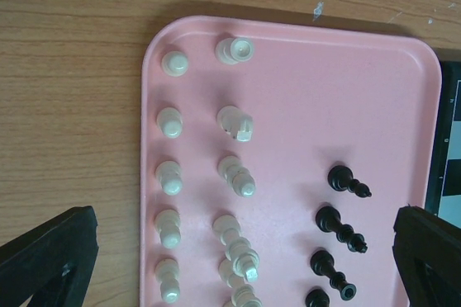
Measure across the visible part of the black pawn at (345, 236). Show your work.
Real span ≈ 4.4 cm
Edge pixels: (319, 210), (361, 252)
Apparent span = √((361 - 319)² + (252 - 210)²) = 59 px
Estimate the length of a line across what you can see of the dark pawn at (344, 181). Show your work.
Real span ≈ 3.0 cm
Edge pixels: (331, 169), (361, 197)
Apparent span = √((361 - 331)² + (197 - 169)²) = 41 px
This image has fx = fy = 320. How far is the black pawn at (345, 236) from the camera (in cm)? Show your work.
Depth = focal length · real span / apparent span = 320 · 4.4 / 59 = 23.9 cm
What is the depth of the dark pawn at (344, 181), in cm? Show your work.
Depth = focal length · real span / apparent span = 320 · 3.0 / 41 = 23.4 cm
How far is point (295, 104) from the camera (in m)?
0.226
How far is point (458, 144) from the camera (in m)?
0.261
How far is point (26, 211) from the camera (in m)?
0.188
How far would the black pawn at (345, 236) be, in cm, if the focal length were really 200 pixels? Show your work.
Depth = focal length · real span / apparent span = 200 · 4.4 / 59 = 14.9 cm
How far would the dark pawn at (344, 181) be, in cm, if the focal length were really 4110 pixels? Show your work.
Depth = focal length · real span / apparent span = 4110 · 3.0 / 41 = 300.7 cm
